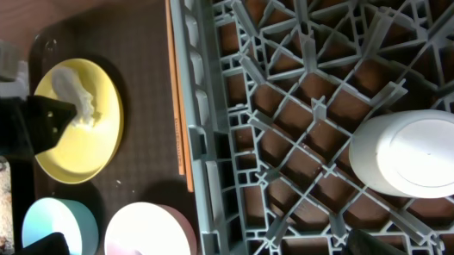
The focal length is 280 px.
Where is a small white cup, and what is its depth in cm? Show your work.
Position in the image: (426, 155)
Edge pixels: (413, 110), (413, 197)
Apparent size = 197 - 110 = 87 px
Actual size: about 5.8 cm
Distance from the camera = focal length * actual size / apparent size = 280 * 5.8 / 87 = 18.7 cm
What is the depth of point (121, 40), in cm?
39.8
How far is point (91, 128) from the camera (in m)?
0.414
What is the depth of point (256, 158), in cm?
31.0
